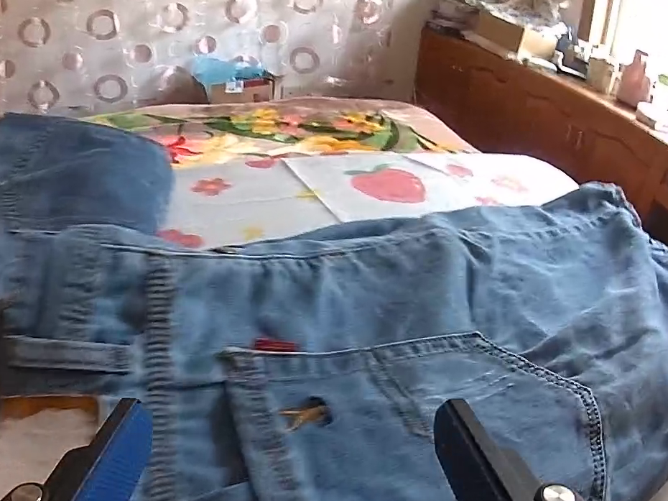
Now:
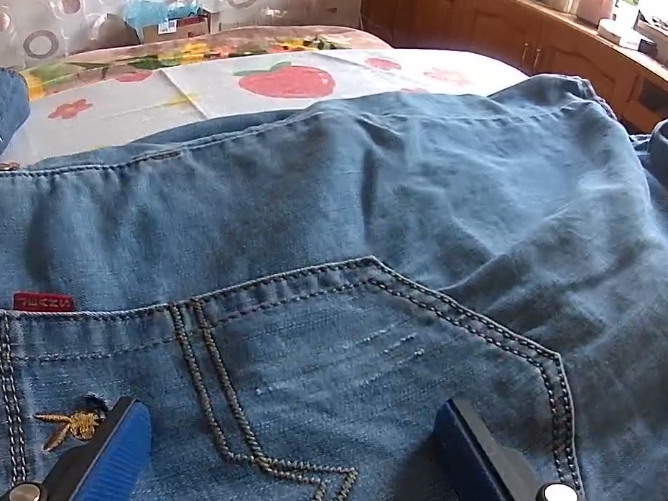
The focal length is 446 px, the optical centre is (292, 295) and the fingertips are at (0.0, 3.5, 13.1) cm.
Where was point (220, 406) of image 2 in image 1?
[403, 403]
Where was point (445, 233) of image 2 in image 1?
[518, 320]
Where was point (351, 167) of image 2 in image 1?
[460, 273]
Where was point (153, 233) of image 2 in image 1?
[337, 306]
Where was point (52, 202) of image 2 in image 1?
[266, 280]
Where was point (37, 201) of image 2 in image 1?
[255, 279]
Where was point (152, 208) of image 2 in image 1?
[334, 290]
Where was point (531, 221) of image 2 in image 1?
[571, 313]
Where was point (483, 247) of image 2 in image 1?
[541, 330]
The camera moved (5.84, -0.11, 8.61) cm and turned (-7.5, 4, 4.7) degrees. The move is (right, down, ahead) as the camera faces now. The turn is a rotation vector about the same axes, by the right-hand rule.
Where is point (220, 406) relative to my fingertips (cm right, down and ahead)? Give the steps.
Match in image 1: (403, 403)
Lens distortion: small
With the camera's turn undone = (403, 403) rotated by (7.5, -4, -4.7) degrees = (374, 334)
Shift in x = 374 − 220 = 154 px
Pixels from centre = 374 − 292 = 82 px
Depth = (focal length × move right − pixels from centre × move ahead) ÷ shift = (446 × 5.84 − 82 × 8.61) ÷ 154 = (2604.64 − 706.02) ÷ 154 = 1898.62 ÷ 154 = 12.3 cm
Right of the camera = (x − centre x) × depth ÷ focal length = (220 − 292) × 12.3 ÷ 446 = -2.0 cm
Down from the camera = (y − centre y) × depth ÷ focal length = (406 − 295) × 12.3 ÷ 446 = 3.1 cm
Offset = (right, down, depth) − fingertips = (-2.0, 3.1, 12.3) − (0.0, 3.5, 13.1) = (-2.0, -0.4, -0.8) cm
Between the fingers? maybe
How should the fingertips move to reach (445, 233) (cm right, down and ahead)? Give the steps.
Match in image 1: (518, 320)
Lens distortion: too large to triangulate
Depth by eye ≈ 16.0 cm
Right of the camera ≈ 5.8 cm
Down from the camera ≈ -2.4 cm
Offset = (right, down, depth) − fingertips = (5.8, -2.4, 16.0) − (0.0, 3.5, 13.1) = (5.8, -5.9, 2.9) cm
Between the fingers? no
